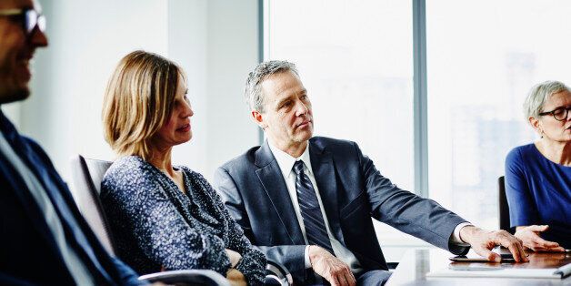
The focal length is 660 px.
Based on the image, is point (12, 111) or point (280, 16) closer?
point (12, 111)

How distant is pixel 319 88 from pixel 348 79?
24 cm

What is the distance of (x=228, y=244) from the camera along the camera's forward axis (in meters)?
2.19

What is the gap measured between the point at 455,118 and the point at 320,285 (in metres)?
2.86

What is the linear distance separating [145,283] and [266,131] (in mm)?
1399

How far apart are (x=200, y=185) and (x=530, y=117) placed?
179 cm

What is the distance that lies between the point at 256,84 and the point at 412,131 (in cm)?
235

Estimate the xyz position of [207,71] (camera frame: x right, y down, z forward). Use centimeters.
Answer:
(-58, -53, 492)

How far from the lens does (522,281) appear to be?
1588 mm

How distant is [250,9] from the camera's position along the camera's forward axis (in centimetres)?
498

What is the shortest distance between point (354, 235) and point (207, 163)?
2408 mm

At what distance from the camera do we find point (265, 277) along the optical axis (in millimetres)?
2186

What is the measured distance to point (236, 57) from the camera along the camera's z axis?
4.95m

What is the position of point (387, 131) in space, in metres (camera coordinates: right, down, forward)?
(0.78, -0.09, 5.01)

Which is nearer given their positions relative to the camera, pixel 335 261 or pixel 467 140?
pixel 335 261

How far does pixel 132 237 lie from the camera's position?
191 cm

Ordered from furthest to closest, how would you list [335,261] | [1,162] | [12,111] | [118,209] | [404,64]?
1. [404,64]
2. [12,111]
3. [335,261]
4. [118,209]
5. [1,162]

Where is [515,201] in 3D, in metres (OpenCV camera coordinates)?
(1.06, 0.27, 3.02)

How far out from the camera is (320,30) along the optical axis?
5.15 metres

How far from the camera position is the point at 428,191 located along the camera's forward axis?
489 cm

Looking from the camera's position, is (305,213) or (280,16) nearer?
(305,213)

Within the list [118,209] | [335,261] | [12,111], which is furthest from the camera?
[12,111]

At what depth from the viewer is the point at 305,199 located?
264 cm
